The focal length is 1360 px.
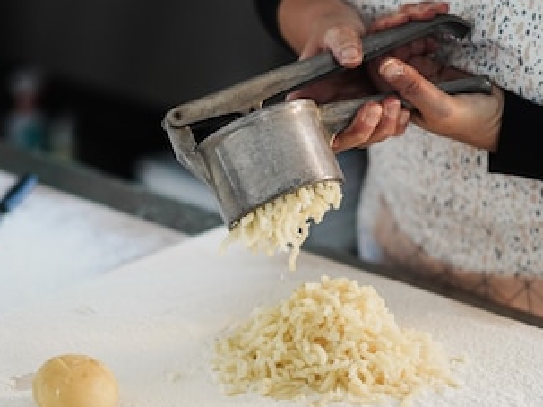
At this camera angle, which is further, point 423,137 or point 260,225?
point 423,137

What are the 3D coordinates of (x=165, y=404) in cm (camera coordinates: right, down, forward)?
(-10, 19, 127)

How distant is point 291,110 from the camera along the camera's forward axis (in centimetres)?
124

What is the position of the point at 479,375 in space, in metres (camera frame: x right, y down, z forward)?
(0.20, 0.17, 1.33)

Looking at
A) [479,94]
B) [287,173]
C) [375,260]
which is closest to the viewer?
[287,173]

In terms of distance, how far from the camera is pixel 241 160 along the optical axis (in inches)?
48.6

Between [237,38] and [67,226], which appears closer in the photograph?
[67,226]

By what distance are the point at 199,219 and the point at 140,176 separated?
156 cm

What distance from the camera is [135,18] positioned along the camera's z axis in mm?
3016

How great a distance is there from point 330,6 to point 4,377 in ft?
2.08

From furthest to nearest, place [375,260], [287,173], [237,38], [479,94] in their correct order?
[237,38] → [375,260] → [479,94] → [287,173]

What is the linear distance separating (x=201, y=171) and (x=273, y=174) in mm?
86

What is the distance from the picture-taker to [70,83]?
3.42 m

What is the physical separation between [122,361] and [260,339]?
141 millimetres

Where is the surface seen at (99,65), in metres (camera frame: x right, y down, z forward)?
(-0.39, -0.32, 3.11)

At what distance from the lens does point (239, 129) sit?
1229 millimetres

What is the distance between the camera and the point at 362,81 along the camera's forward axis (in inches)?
64.6

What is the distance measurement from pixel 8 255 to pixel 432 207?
0.51m

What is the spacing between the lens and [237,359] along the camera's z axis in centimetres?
133

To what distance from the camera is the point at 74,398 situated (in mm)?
1202

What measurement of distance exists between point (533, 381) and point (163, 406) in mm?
358

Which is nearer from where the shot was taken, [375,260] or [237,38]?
[375,260]

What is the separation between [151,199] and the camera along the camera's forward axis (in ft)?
5.81
